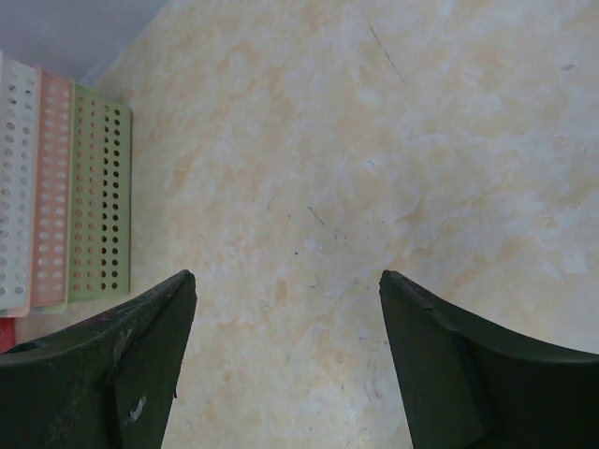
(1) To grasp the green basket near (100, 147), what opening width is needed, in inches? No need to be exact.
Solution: Looks like 3in.
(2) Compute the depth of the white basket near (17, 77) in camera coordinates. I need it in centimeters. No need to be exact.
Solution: 41cm from the camera.
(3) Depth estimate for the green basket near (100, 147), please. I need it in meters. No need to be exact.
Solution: 0.47m from the camera.
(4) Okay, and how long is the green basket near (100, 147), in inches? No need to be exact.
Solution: About 10in, I think.
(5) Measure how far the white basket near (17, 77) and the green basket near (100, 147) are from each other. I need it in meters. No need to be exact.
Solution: The distance is about 0.11m.
